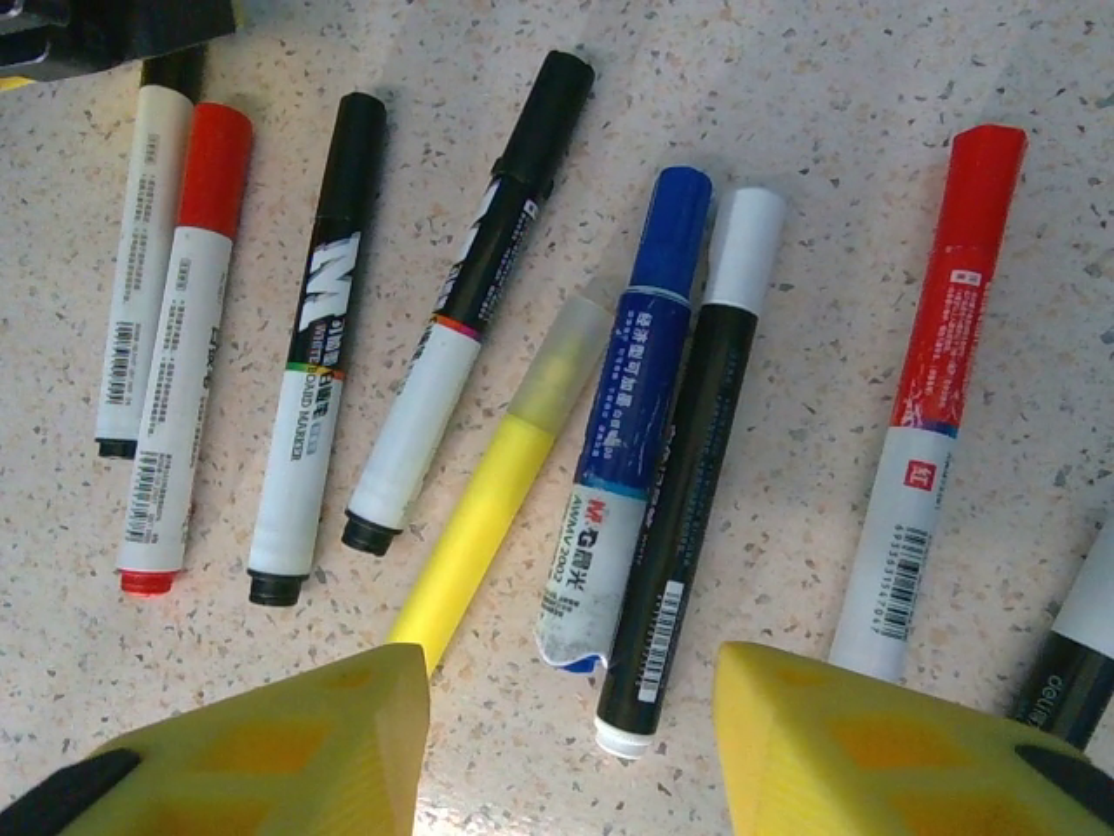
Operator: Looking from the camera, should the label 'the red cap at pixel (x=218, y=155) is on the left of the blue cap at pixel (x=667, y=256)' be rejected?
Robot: No
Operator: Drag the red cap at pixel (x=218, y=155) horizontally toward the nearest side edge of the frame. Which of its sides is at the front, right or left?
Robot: Left
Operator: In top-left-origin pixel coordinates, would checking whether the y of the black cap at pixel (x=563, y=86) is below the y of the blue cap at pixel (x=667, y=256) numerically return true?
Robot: Yes
